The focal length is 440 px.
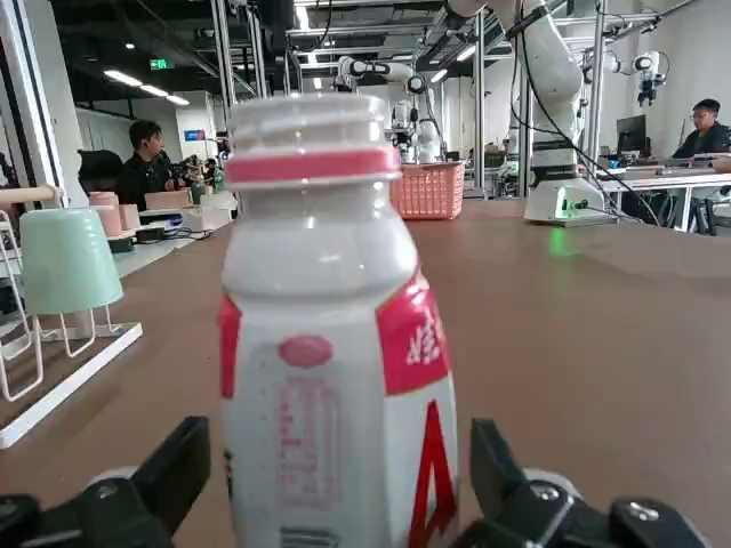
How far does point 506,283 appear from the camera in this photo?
0.651m

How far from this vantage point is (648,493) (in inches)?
9.45

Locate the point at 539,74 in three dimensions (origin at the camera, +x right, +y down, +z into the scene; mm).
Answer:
(413, -494, 1057)

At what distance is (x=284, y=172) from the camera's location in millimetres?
95

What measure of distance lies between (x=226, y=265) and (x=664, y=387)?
14.57 inches

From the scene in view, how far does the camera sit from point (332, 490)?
99mm

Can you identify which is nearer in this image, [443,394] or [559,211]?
[443,394]

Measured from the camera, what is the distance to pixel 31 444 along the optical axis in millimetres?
323

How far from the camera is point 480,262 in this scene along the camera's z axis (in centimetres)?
79.1

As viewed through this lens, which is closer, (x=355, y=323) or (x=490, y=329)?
(x=355, y=323)

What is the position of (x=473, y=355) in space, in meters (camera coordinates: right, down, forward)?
(0.101, 0.072, 0.422)

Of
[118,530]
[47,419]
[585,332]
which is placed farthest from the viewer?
[585,332]

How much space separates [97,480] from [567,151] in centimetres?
122.1

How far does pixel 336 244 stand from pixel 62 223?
36.3cm

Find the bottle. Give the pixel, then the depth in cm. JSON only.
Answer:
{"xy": [337, 344], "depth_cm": 9.5}

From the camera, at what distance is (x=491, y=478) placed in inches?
4.78

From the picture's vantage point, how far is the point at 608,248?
2.736 feet

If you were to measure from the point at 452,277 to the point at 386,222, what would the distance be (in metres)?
0.609
